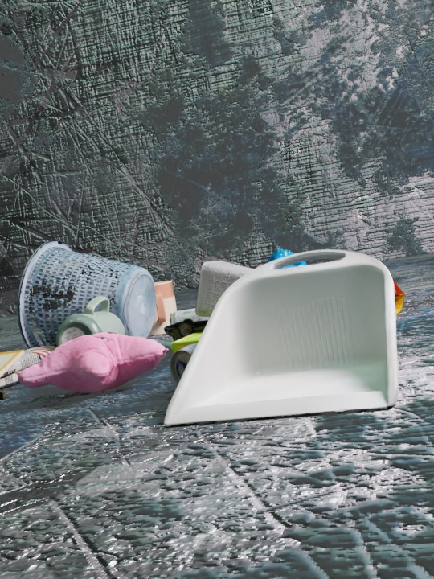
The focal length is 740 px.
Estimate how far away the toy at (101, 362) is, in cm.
96.2
